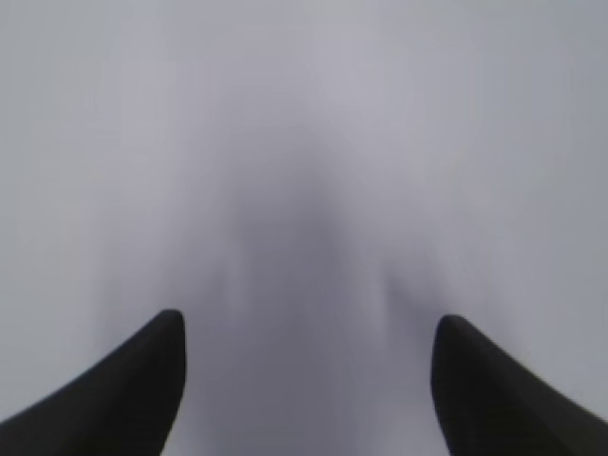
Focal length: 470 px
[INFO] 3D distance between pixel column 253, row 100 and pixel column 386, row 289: 11.6 centimeters
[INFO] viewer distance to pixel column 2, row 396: 19.5 centimeters
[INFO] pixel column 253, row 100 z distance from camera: 23.5 centimeters
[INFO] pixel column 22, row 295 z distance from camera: 21.1 centimeters
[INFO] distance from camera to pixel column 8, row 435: 6.8 centimeters
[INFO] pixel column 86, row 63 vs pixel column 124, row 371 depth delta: 17.7 centimeters
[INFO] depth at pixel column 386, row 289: 18.6 centimeters
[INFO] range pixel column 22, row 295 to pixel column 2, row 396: 4.2 centimeters
